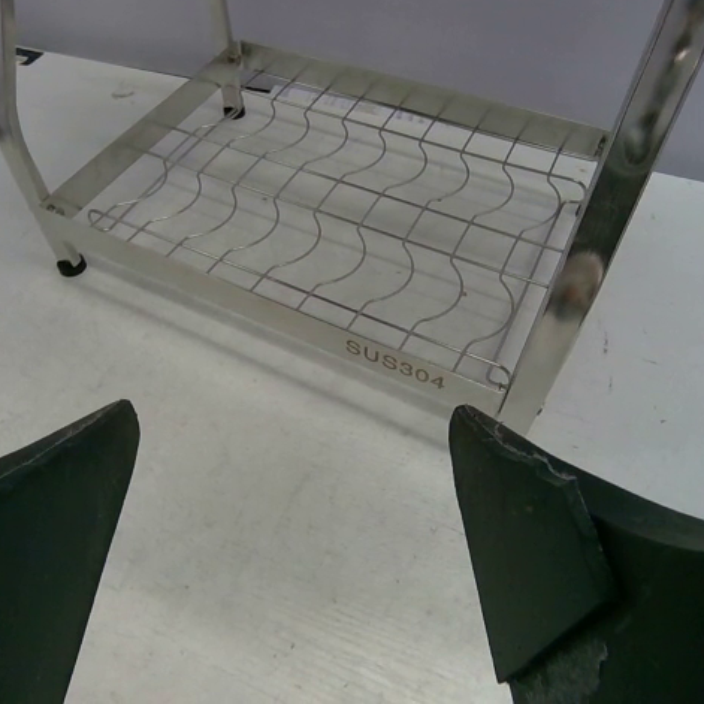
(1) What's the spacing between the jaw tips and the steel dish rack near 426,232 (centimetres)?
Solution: 39.5 centimetres
